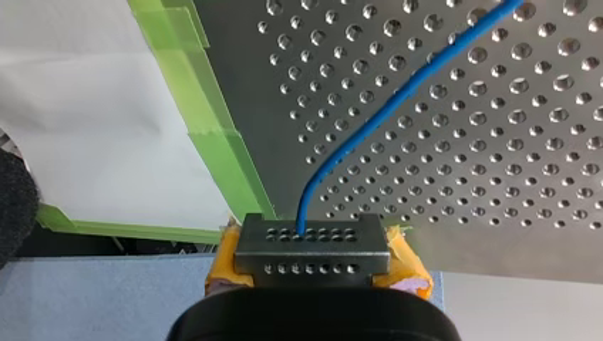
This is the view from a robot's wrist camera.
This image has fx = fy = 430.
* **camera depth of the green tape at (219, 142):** 32.4 cm
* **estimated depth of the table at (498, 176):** 27.3 cm
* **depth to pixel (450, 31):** 21.5 cm
